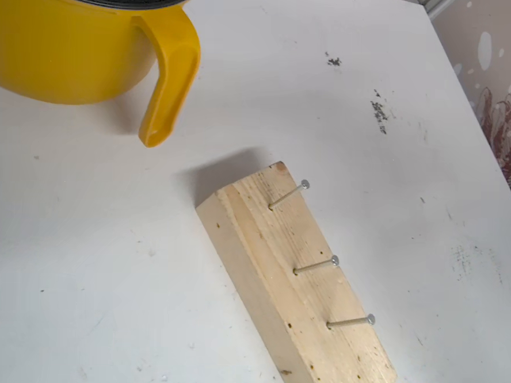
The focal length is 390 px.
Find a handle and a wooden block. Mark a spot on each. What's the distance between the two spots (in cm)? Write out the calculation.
Handle: at (165, 23), depth ≈ 22.7 cm
Wooden block: at (334, 366), depth ≈ 30.0 cm
Gap across the image ≈ 24.4 cm
Depth gap = 30.0 - 22.7 = 7.3 cm
Straight-line distance = sqrt(gap across the image^2 + depth gap^2) = sqrt(24.4^2 + 7.3^2) = 25.5 cm
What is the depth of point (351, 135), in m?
0.486
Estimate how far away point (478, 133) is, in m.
0.693
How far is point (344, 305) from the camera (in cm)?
32.8
